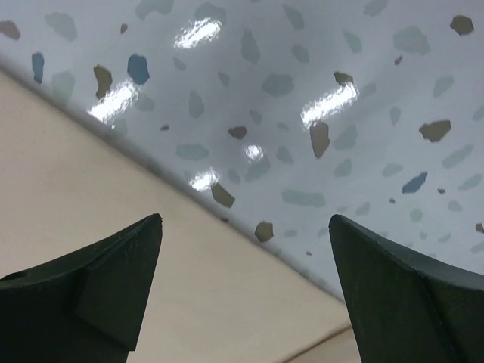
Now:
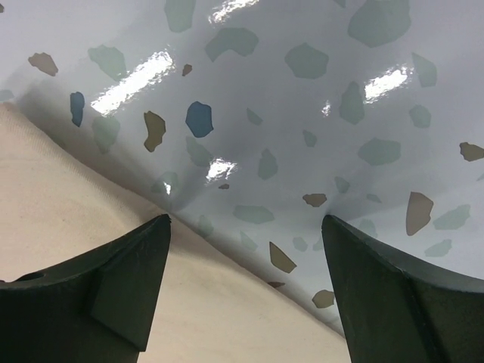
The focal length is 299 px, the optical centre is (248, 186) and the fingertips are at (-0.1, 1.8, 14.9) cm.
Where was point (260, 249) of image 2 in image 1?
[202, 186]
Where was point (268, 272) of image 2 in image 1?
[213, 208]
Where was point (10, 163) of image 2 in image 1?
out of view
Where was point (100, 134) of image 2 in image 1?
[58, 89]
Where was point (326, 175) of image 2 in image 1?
[242, 109]
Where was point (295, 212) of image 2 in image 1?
[224, 146]
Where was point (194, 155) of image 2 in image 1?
[137, 100]
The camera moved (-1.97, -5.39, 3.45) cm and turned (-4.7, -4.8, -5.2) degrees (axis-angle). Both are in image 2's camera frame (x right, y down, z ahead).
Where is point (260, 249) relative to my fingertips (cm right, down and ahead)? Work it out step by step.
Same point in image 1: (202, 186)
Lens distortion: small
Without the rotation = (202, 186) rotated by (4.7, 4.8, 5.2) degrees = (229, 159)
Shift in y = 159 - 249 = -90 px
Pixels from centre = 159 - 186 = -27 px
Depth = (focal length × move down - pixels from centre × move ahead) / shift = (299 × (-5.39) - (-27) × 3.45) / (-90) = (-1611.61 - (-93.15)) / (-90) = -1518.46 / (-90) = 16.9 cm
Right of the camera = (x - centre x) × depth / focal length = (260 - 248) × 16.9 / 299 = 0.7 cm
Down from the camera = (y - centre y) × depth / focal length = (249 - 186) × 16.9 / 299 = 3.6 cm
Offset = (right, down, depth) - fingertips = (0.7, 3.6, 16.9) - (-0.1, 1.8, 14.9) = (0.8, 1.8, 2.0) cm
Would the fingertips close on that exact spot? no
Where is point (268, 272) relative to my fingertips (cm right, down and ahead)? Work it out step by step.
Same point in image 1: (213, 208)
Lens distortion: small
Without the rotation = (213, 208) rotated by (4.7, 4.8, 5.2) degrees = (238, 181)
Shift in y = 181 - 272 = -91 px
Pixels from centre = 181 - 186 = -5 px
Depth = (focal length × move down - pixels from centre × move ahead) / shift = (299 × (-5.39) - (-5) × 3.45) / (-91) = (-1611.61 - (-17.25)) / (-91) = -1594.36 / (-91) = 17.5 cm
Right of the camera = (x - centre x) × depth / focal length = (268 - 248) × 17.5 / 299 = 1.2 cm
Down from the camera = (y - centre y) × depth / focal length = (272 - 186) × 17.5 / 299 = 5.0 cm
Offset = (right, down, depth) - fingertips = (1.2, 5.0, 17.5) - (-0.1, 1.8, 14.9) = (1.3, 3.2, 2.6) cm
Would the fingertips close on that exact spot? no
